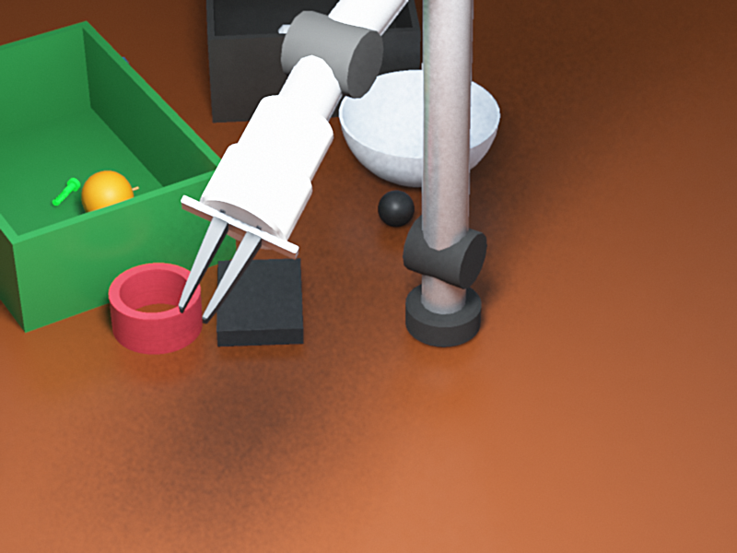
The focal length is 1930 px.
[request] will need to grip the ball at (396, 208), how wide is it
1) 0.07 m 2) 0.04 m 3) 0.02 m 4) 0.01 m
[reply] 2) 0.04 m
[request] Is the breadth of the roll of tape at (156, 325) smaller than 0.053 m?
1) Yes 2) No
[reply] 2) No
